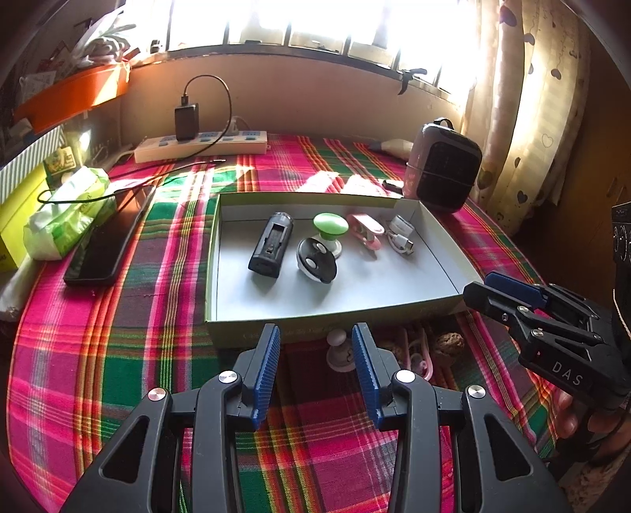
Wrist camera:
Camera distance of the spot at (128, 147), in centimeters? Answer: Roughly 38.1cm.
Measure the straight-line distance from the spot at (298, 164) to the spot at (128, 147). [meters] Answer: Straight line: 0.411m.
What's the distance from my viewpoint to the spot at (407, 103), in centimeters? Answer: The spot at (407, 103) sits about 50.2cm away.
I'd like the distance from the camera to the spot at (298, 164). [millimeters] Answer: It's about 383mm away.
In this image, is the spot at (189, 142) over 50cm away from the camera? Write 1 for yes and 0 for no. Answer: 0
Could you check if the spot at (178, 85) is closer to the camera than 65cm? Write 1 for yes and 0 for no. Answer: 1
